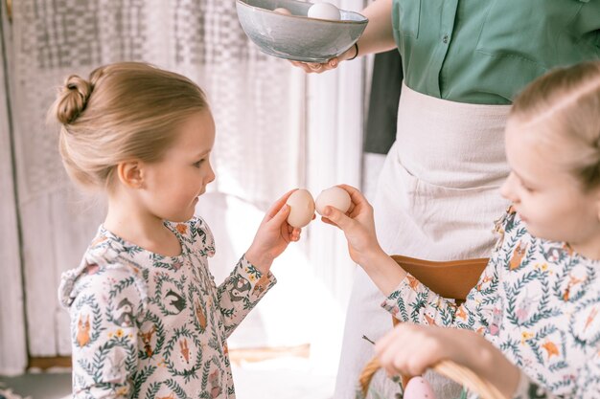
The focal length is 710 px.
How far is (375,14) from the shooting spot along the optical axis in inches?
64.2

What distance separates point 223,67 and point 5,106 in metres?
0.71

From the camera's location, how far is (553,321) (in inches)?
41.7

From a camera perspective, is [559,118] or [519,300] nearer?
[559,118]

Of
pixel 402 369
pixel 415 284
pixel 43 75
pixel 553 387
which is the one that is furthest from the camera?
pixel 43 75

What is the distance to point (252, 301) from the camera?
1362 millimetres

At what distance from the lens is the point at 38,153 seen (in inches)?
93.4

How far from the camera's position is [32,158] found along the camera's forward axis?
238cm

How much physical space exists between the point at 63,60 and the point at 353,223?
1390 millimetres

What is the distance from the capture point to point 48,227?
8.02 feet

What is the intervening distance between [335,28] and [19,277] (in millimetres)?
1632

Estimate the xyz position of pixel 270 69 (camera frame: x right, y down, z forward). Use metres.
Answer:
(-0.10, -0.44, 2.40)

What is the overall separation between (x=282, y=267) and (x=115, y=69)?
1.60 meters

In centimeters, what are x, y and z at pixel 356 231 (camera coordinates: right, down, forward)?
(10, 6, 131)

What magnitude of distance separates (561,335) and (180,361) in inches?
23.0

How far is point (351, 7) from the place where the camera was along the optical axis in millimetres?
2221

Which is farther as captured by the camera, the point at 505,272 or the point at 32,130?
the point at 32,130

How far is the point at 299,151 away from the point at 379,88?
0.40 m

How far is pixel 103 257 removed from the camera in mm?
1085

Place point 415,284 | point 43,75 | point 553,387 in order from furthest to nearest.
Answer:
1. point 43,75
2. point 415,284
3. point 553,387

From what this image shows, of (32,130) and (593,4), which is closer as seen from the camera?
(593,4)

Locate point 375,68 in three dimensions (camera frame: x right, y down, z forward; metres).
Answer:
(0.24, -0.42, 2.25)

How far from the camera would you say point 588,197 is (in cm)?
98
